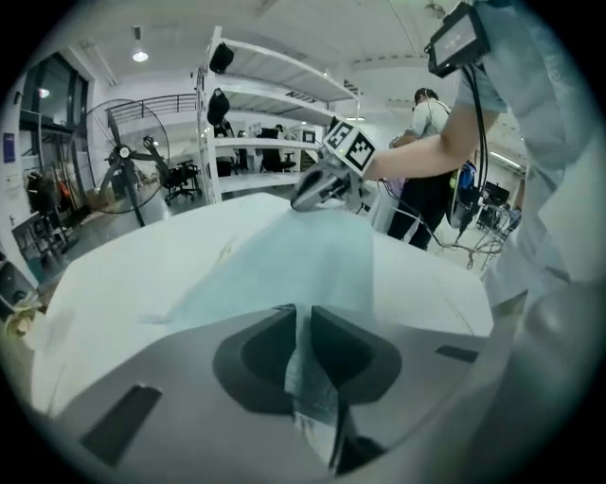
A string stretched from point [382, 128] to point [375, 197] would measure 4.82 m.
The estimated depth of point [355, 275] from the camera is 0.18 m.
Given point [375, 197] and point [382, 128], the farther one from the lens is point [382, 128].
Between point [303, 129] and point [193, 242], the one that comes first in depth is point [193, 242].
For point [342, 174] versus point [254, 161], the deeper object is point [254, 161].
